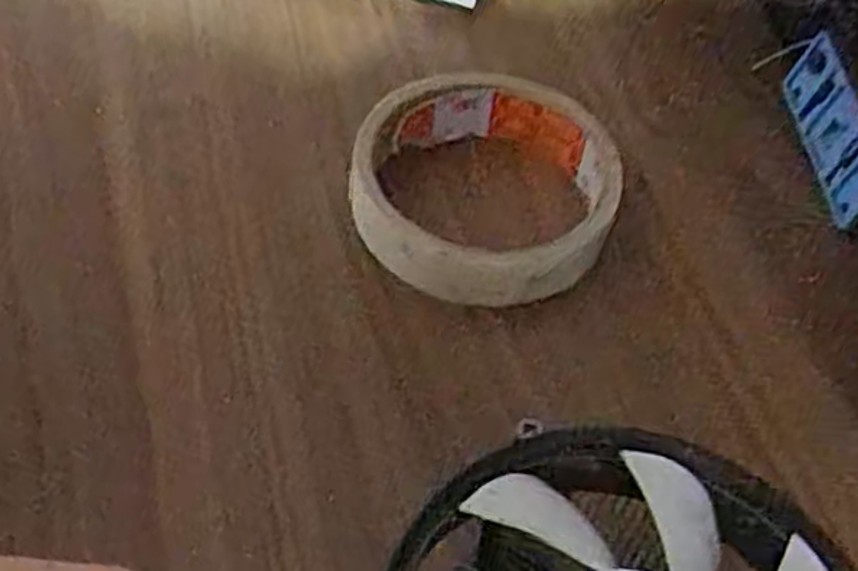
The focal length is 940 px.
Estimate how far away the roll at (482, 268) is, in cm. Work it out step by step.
Endpoints: (347, 190), (623, 190)
Physical size ≈ 9.1 cm
Apparent size = 623 − 347 = 276 px
Depth = focal length × physical size / apparent size = 940 × 9.1 / 276 = 31.0 cm
